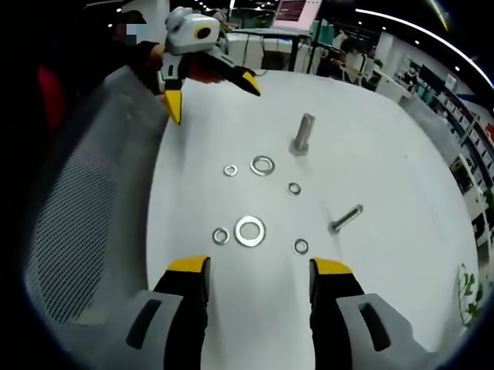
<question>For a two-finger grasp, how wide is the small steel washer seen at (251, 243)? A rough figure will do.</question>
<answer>4 centimeters</answer>
